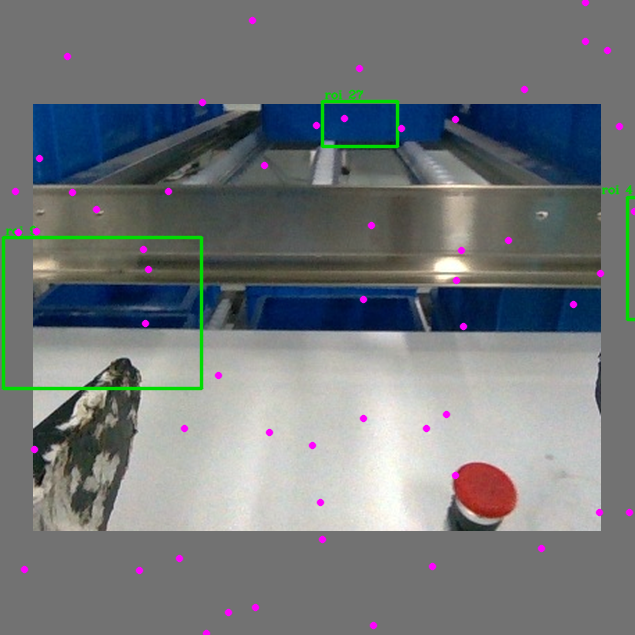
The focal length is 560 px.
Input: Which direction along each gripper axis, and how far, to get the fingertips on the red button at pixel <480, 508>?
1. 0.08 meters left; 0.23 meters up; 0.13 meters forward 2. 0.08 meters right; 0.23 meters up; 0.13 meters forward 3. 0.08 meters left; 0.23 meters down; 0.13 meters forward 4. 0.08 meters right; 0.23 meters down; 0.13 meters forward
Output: 4. 0.08 meters right; 0.23 meters down; 0.13 meters forward
